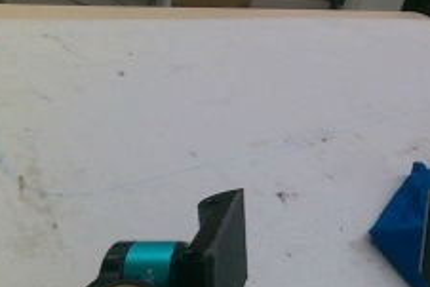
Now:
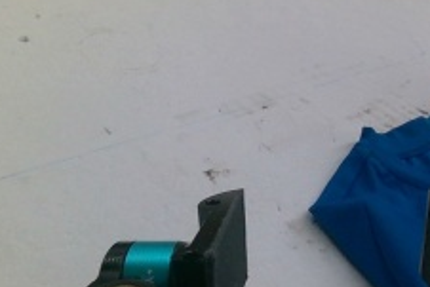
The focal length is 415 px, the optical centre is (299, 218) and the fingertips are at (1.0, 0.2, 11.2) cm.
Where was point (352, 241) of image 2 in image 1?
[408, 261]
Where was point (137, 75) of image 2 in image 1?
[215, 107]
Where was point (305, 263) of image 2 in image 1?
[365, 278]
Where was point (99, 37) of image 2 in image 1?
[181, 73]
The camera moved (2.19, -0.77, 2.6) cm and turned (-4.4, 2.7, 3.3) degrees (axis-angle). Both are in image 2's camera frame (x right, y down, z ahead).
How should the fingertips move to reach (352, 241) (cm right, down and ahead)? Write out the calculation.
In image 1: (408, 261)
Lens distortion: small
Corrected for the turn = (408, 261) rotated by (4.4, -2.7, -3.3) degrees = (388, 223)
Shift in x = 388 - 352 = 36 px
Pixels from centre = 388 - 299 = 89 px
Depth = (focal length * move right - pixels from centre * move ahead) / shift = (415 * 2.19 - 89 * 2.6) / 36 = (908.85 - 231.4) / 36 = 677.45 / 36 = 18.8 cm
Right of the camera = (x - centre x) * depth / focal length = (352 - 299) * 18.8 / 415 = 2.4 cm
Down from the camera = (y - centre y) * depth / focal length = (241 - 218) * 18.8 / 415 = 1.0 cm
Offset = (right, down, depth) - fingertips = (2.4, 1.0, 18.8) - (1.0, 0.2, 11.2) = (1.4, 0.8, 7.6) cm
Between the fingers? no
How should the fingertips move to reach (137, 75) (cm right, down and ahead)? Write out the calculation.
In image 1: (215, 107)
Lens distortion: small
Corrected for the turn = (215, 107) rotated by (4.4, -2.7, -3.3) degrees = (185, 76)
Shift in x = 185 - 137 = 48 px
Pixels from centre = 185 - 299 = -114 px
Depth = (focal length * move right - pixels from centre * move ahead) / shift = (415 * 2.19 - (-114) * 2.6) / 48 = (908.85 - (-296.4)) / 48 = 1205.25 / 48 = 25.1 cm
Right of the camera = (x - centre x) * depth / focal length = (137 - 299) * 25.1 / 415 = -9.8 cm
Down from the camera = (y - centre y) * depth / focal length = (75 - 218) * 25.1 / 415 = -8.6 cm
Offset = (right, down, depth) - fingertips = (-9.8, -8.6, 25.1) - (1.0, 0.2, 11.2) = (-10.8, -8.8, 13.9) cm
Between the fingers? no
